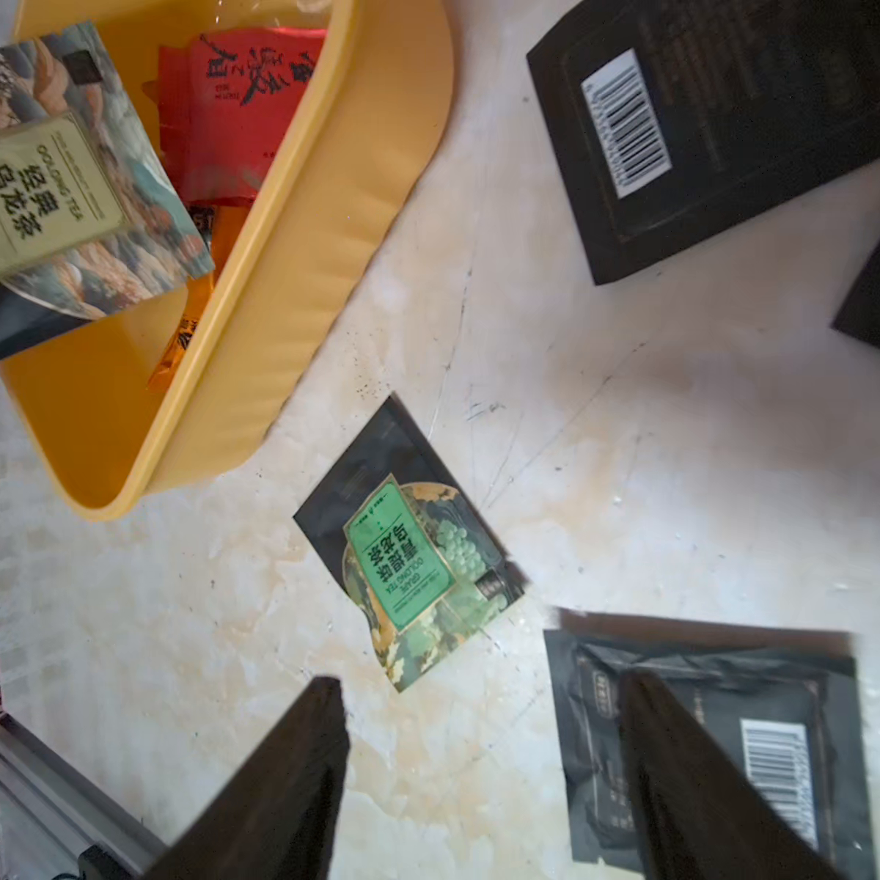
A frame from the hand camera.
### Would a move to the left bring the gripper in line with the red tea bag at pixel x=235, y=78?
yes

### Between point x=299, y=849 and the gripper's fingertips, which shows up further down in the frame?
In the frame, point x=299, y=849 appears further down.

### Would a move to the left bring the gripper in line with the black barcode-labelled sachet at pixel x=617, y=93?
no

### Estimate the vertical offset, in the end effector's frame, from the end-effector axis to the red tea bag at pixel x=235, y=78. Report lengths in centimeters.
The TCP, moving up or down in the tool frame to center on the red tea bag at pixel x=235, y=78, needs to go 11.7 centimeters up.

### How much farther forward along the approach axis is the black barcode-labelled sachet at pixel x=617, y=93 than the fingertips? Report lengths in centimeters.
Approx. 11.7 centimeters.

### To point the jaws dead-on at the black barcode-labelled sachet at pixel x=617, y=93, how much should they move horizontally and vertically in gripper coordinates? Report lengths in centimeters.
Move the gripper 4.2 centimeters right and 10.8 centimeters up.

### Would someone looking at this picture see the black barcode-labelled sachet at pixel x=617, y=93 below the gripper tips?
No.

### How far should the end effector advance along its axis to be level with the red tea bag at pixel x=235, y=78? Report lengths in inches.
Looks like 6.3 inches.

